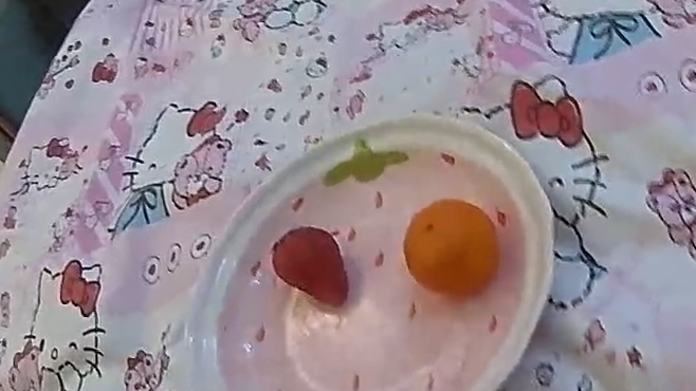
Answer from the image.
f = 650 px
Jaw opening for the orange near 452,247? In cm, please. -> 4.4
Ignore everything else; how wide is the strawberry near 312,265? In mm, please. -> 43
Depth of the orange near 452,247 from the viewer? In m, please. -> 0.287
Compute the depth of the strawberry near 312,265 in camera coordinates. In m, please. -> 0.328
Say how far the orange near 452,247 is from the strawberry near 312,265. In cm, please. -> 8.2
